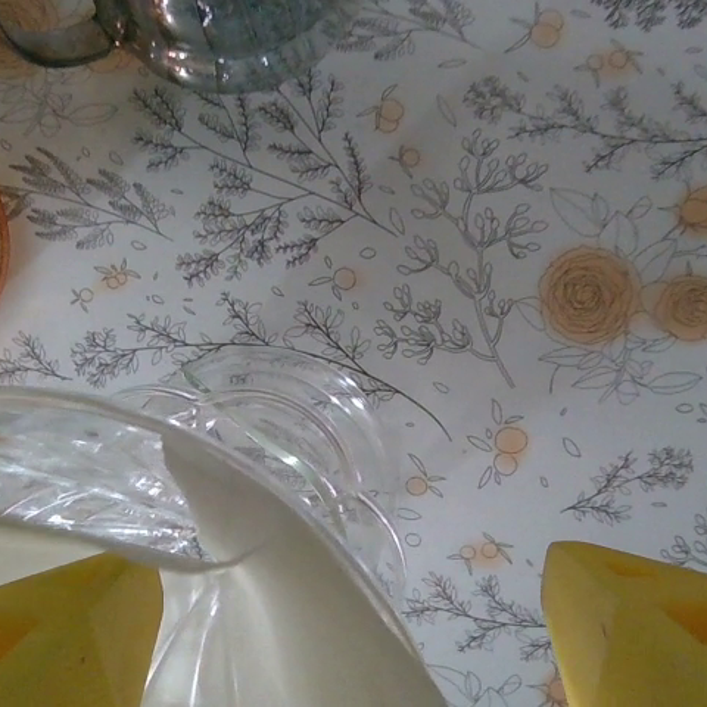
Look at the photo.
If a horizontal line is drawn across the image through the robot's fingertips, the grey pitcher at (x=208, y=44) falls above it.
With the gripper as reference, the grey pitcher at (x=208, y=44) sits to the left.
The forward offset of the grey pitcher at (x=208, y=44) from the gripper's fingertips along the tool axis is 15.5 cm.
